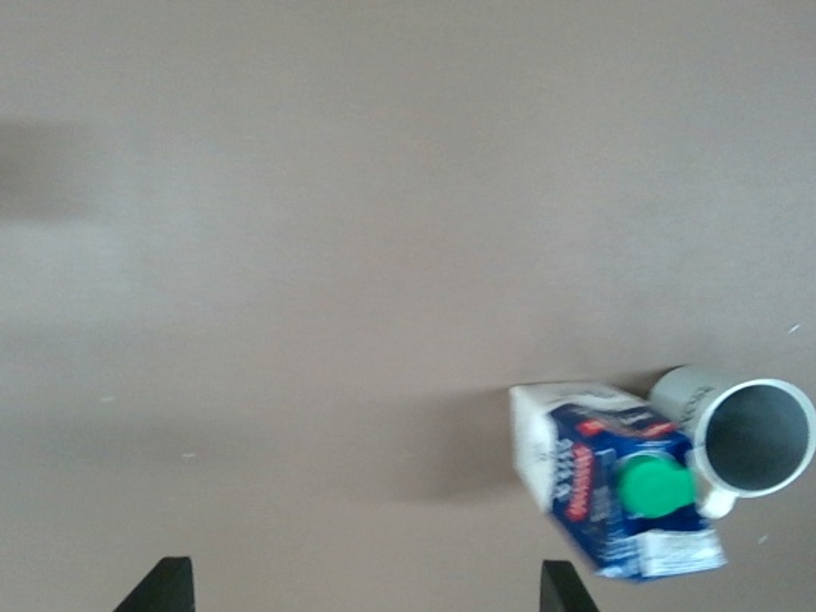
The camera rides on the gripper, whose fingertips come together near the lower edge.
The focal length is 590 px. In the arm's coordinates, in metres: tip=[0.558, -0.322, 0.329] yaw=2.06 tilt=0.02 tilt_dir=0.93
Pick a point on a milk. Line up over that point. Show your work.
Milk: pixel (606, 475)
Where the gripper would land: (388, 403)
Error right in the picture ≈ 0.118 m
Error up in the picture ≈ -0.011 m
Picture right, in the arm's axes = (cos(yaw), sin(yaw)) = (cos(2.06), sin(2.06)) = (-0.470, 0.883)
Picture up, in the arm's axes = (-sin(yaw), cos(yaw)) = (-0.883, -0.470)
Move = error right × picture right + error up × picture up = 0.118 × (-0.470, 0.883) + (-0.011) × (-0.883, -0.470) = (-0.046, 0.109) m
New position = tip + move = (0.558, -0.322) + (-0.046, 0.109) = (0.512, -0.213) m
Length of the move = √((-0.046)² + 0.109²) = 0.118 m
Already lined up (within 0.02 m)? 0.118 ≥ 0.02, so no
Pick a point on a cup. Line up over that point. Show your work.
Cup: pixel (757, 434)
Where the gripper would land: (388, 403)
Error right in the picture ≈ 0.286 m
Error up in the picture ≈ -0.023 m
Picture right, in the arm's axes = (cos(yaw), sin(yaw)) = (cos(2.06), sin(2.06)) = (-0.470, 0.883)
Picture up, in the arm's axes = (-sin(yaw), cos(yaw)) = (-0.883, -0.470)
Move = error right × picture right + error up × picture up = 0.286 × (-0.470, 0.883) + (-0.023) × (-0.883, -0.470) = (-0.114, 0.263) m
New position = tip + move = (0.558, -0.322) + (-0.114, 0.263) = (0.444, -0.059) m
Length of the move = √((-0.114)² + 0.263²) = 0.287 m
Already lined up (within 0.02 m)? 0.287 ≥ 0.02, so no
